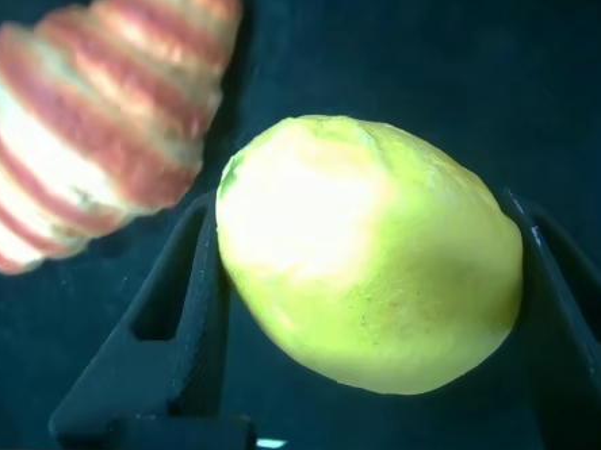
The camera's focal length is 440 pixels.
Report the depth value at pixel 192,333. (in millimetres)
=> 82 mm
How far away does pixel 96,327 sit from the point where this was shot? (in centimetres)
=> 23.5 cm
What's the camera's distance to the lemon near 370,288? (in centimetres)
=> 8.7 cm
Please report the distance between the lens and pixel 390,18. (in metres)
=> 0.176 m
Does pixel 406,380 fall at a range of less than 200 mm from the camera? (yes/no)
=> yes
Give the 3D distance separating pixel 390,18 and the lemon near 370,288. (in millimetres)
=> 133 mm
